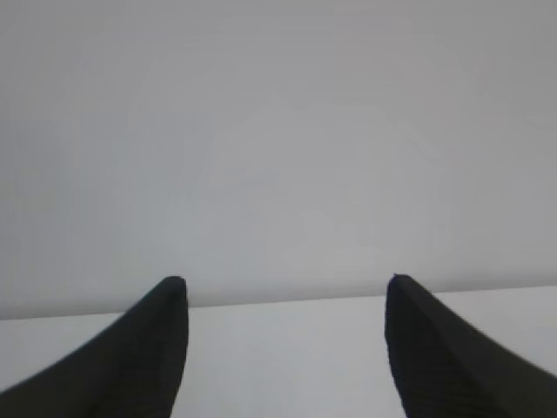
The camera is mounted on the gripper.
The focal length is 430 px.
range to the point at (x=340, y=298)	55.4 centimetres
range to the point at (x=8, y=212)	48.3 centimetres
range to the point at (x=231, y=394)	43.7 centimetres
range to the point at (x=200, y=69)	41.9 centimetres
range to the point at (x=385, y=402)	42.3 centimetres
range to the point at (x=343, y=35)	40.8 centimetres
